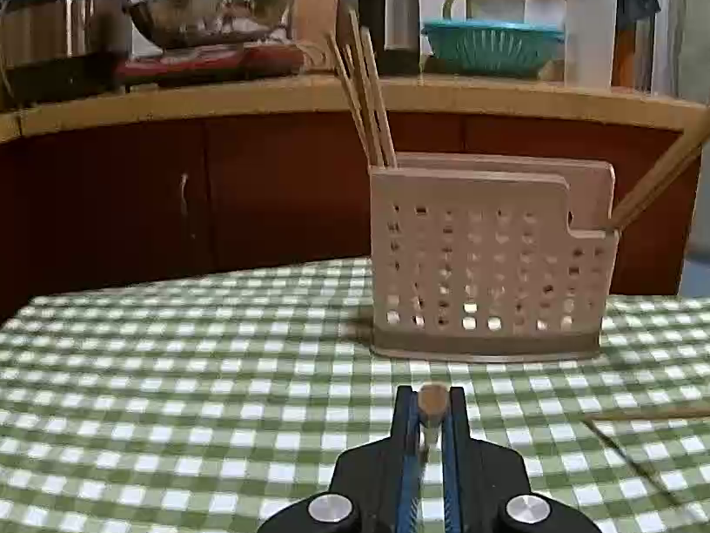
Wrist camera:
If the camera pans left, will the perforated beige holder at (492, 254) drift toward the middle of the frame? -> No.
If arms enter from the left and right edges of the photo and the nearer arm always does the grasp, should the right arm take the perforated beige holder at (492, 254)? -> Yes.
